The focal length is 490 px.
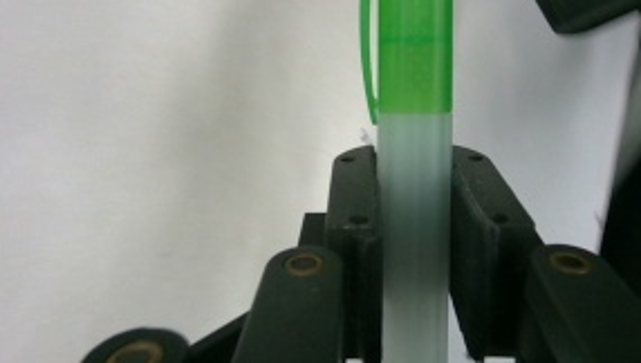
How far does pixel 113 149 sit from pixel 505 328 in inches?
4.95

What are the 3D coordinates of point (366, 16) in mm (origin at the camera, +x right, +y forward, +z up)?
(16, 161, 56)

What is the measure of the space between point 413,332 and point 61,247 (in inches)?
4.43

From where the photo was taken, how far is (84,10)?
155 millimetres

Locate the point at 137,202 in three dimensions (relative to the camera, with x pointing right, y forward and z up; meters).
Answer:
(-0.055, 0.155, -0.006)

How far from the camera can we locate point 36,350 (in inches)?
5.95

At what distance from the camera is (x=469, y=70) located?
0.542 feet

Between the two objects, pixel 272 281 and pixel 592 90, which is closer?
pixel 272 281

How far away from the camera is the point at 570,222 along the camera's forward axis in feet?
0.549

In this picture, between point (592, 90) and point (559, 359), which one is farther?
point (592, 90)

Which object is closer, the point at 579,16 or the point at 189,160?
the point at 579,16

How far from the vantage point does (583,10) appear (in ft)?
0.365

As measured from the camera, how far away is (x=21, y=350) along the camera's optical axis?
0.151 metres

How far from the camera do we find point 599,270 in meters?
0.066

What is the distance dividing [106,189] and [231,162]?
0.124ft

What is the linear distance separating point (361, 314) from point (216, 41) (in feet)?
0.368

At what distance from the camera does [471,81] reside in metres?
0.165

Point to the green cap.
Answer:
(413, 52)
